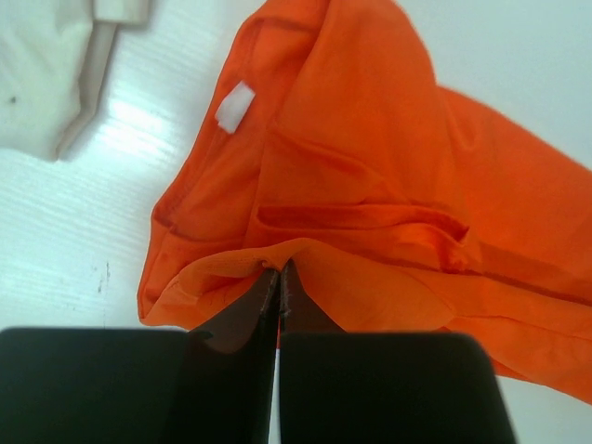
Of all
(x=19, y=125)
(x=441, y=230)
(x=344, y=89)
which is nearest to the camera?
(x=19, y=125)

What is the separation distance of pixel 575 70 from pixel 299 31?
221 mm

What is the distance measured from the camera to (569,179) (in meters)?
0.277

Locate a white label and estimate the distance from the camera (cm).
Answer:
[235, 106], 20.7 cm

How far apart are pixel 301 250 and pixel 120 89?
137 millimetres

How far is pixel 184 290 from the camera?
0.191 meters

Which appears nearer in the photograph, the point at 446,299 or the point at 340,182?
the point at 340,182

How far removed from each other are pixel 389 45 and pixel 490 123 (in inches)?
3.85

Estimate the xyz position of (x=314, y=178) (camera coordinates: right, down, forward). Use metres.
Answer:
(0.011, -0.026, 0.219)

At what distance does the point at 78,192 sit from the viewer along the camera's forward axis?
211 mm

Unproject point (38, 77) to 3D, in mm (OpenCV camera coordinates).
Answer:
(-120, -67, 168)

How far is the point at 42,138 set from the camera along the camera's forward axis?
17.6 cm

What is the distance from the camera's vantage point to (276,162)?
213 millimetres

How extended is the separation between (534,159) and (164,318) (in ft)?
0.916

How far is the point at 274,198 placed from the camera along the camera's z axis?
0.217 m

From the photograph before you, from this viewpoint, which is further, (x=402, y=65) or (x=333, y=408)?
(x=402, y=65)

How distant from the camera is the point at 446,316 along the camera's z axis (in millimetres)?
233

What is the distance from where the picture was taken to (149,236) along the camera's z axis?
0.741 ft
